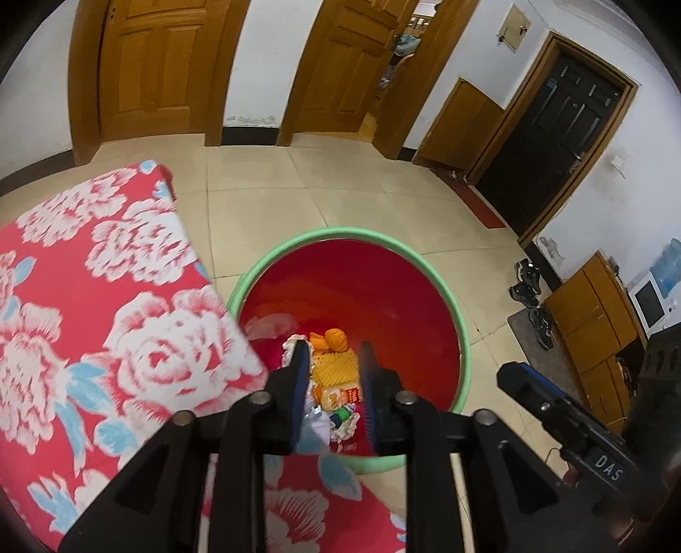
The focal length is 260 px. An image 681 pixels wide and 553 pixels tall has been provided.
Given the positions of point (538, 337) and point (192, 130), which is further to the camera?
point (192, 130)

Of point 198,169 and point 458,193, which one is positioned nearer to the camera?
point 198,169

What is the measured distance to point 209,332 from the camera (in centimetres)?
15.6

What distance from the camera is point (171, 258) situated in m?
0.179

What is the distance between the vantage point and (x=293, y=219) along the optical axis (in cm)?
109.8

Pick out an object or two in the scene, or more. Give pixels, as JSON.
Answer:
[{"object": "red floral cloth", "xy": [107, 319]}, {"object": "low cabinet", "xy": [596, 323]}]

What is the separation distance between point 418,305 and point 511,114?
2556mm

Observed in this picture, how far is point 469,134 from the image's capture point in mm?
1854

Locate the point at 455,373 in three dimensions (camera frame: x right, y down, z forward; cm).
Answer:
(12.2, 9.5, 23.8)

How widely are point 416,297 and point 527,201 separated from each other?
2.371 m

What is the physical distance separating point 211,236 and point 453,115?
6.539 ft

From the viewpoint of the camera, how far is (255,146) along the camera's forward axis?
4.574ft

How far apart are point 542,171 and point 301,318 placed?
248.9 cm

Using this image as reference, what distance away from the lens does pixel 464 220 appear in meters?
1.680

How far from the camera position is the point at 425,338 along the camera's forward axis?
31.0 cm

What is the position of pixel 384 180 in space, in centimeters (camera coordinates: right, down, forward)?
(31.6, -67.2, 162.6)

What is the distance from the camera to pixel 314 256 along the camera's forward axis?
296 millimetres

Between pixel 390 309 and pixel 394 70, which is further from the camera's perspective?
pixel 394 70
